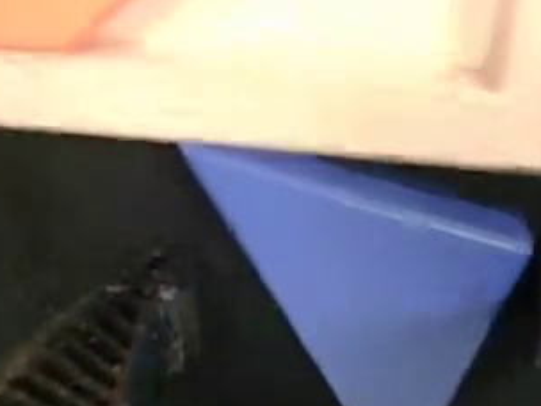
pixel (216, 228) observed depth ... 120 millimeters.
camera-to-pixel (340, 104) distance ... 105 millimeters.
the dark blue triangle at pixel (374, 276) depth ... 115 millimeters.
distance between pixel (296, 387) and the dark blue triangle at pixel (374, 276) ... 30 millimeters.
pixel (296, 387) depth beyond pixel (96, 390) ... 39 millimeters.
